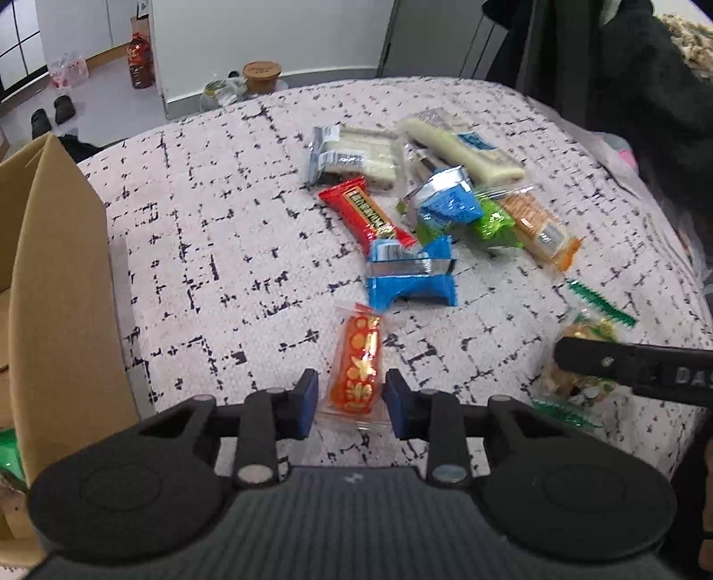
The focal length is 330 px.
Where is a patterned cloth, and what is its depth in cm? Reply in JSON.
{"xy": [201, 232], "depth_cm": 21.2}
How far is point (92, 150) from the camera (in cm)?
67.3
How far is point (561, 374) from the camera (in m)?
0.16
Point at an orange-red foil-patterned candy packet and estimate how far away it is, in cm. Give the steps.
Pixel: (357, 364)
Opposite edges: (339, 356), (378, 366)
Size in the image = √((378 - 339)² + (366 - 356)²) = 40 px
Actual size ≈ 1.9 cm
Depth = focal length × actual size / size in the image = 330 × 1.9 / 40 = 15.7 cm
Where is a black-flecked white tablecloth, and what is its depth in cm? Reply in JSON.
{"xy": [223, 250], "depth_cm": 20.8}
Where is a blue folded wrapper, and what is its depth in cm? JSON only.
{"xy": [410, 279], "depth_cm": 18.8}
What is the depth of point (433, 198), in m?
0.20
